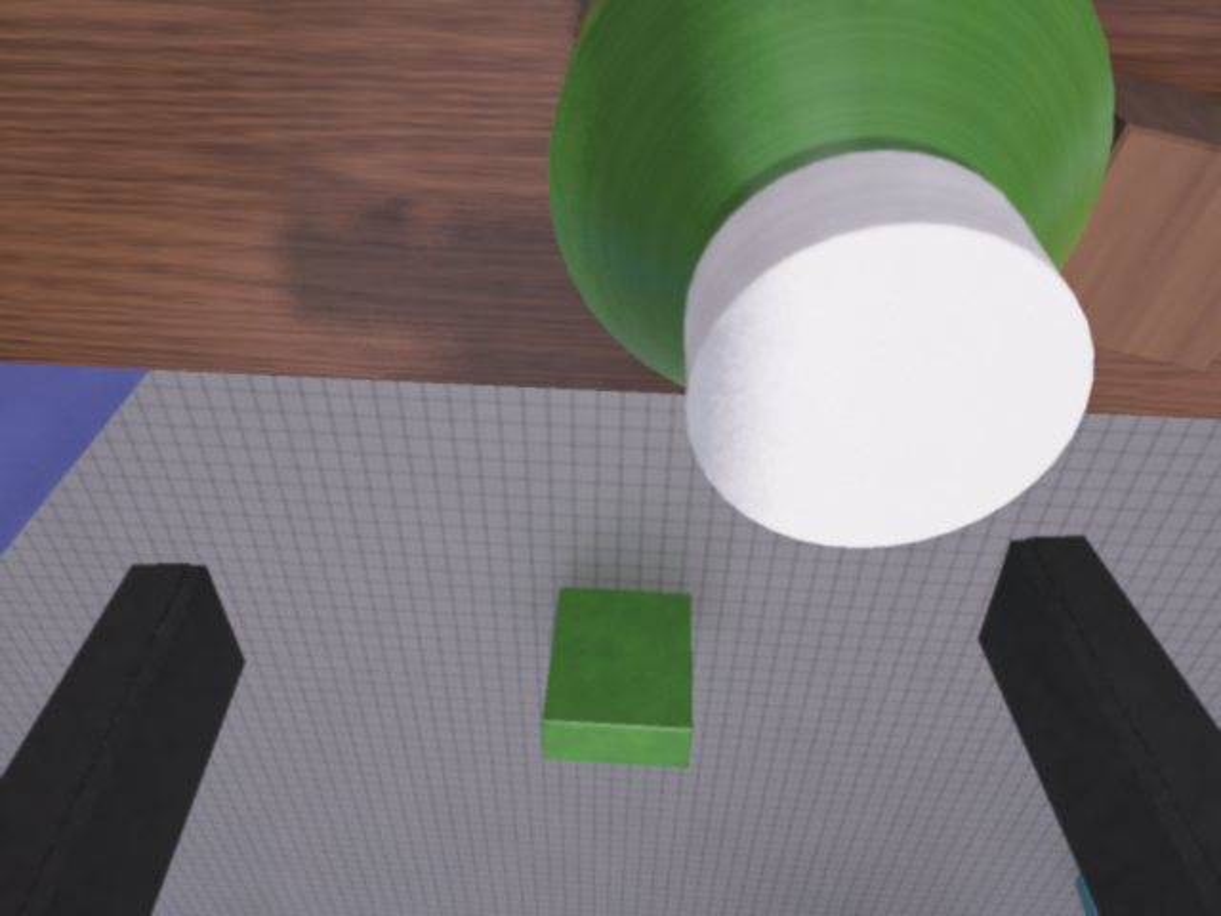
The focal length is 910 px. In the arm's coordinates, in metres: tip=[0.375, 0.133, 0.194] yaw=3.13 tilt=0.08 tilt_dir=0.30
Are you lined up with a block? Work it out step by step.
Block: at (1155, 229)
Going straight down, the gripper lands at: (643, 177)
Gap right in the picture ~ 0.089 m
Gap up in the picture ~ 0.007 m (measured parallel to the ground, though from here the point appears below the landing spot)
Picture right, in the arm's axes = (cos(yaw), sin(yaw)) = (cos(3.13), sin(3.13)) = (-1.000, 0.012)
Picture up, in the arm's axes = (-sin(yaw), cos(yaw)) = (-0.012, -1.000)
Move = gap right * picture right + gap up * picture up = 0.089 * (-1.000, 0.012) + 0.007 * (-0.012, -1.000) = (-0.089, -0.006) m
New position = tip + move = (0.375, 0.133) + (-0.089, -0.006) = (0.286, 0.127) m
Distance to move = sqrt((-0.089)**2 + (-0.006)**2) = 0.089 m
Lined up (within 0.02 m)? 0.089 >= 0.02, so no
